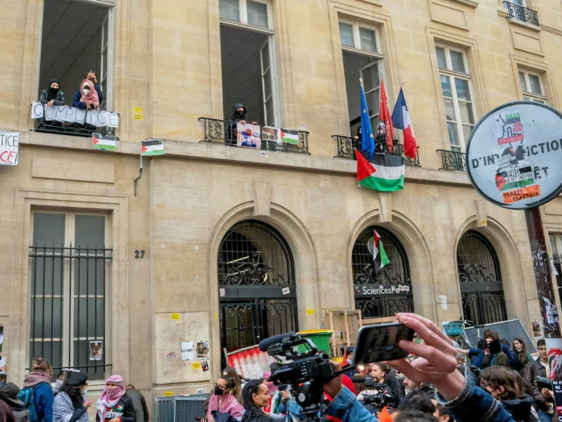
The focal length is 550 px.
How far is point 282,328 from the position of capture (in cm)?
1112

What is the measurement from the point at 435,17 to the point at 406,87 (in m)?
2.55

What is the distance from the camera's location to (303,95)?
12.1m

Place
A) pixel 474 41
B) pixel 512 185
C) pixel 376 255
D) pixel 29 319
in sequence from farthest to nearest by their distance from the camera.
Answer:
pixel 474 41
pixel 376 255
pixel 29 319
pixel 512 185

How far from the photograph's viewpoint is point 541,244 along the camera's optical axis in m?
4.37

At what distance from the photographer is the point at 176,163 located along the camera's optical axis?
33.3ft

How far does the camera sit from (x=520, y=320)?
13.7 metres

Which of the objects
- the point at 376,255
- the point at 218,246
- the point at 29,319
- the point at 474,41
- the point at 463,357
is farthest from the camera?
the point at 474,41

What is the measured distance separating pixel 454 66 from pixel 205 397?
11.1 meters

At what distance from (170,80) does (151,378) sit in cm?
556

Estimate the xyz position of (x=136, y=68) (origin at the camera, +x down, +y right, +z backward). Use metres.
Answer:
(-2.76, -2.81, -10.47)

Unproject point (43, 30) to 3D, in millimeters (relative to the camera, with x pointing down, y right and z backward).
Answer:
(-4575, -6004, -13450)

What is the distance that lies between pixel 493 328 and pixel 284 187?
18.2 ft

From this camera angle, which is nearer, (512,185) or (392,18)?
(512,185)

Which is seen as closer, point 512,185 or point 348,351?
point 512,185

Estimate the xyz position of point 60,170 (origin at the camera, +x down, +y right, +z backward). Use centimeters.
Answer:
(-71, -384, -927)

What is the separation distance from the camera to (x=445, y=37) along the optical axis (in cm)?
1492

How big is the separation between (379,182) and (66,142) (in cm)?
656

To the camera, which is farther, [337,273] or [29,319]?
[337,273]

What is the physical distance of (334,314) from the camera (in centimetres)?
1100

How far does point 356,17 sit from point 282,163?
15.7 ft

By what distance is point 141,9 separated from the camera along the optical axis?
10.8m

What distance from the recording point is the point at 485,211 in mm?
13939
